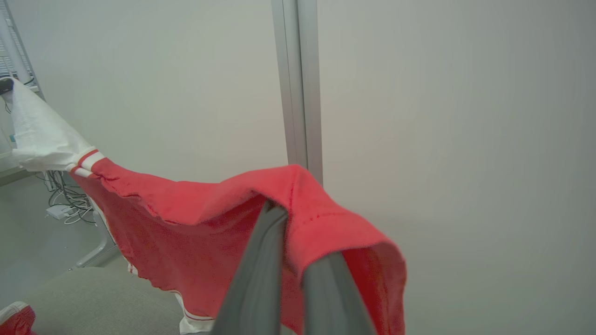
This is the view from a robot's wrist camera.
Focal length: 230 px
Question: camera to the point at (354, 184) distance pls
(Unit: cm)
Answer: approximately 40 centimetres

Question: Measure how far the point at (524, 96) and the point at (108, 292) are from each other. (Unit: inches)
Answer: approximately 30 inches

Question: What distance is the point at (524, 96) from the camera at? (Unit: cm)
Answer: approximately 26 centimetres

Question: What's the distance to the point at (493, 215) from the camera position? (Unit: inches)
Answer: approximately 13 inches

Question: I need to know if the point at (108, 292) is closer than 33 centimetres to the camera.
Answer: no

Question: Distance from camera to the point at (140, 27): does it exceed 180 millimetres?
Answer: yes

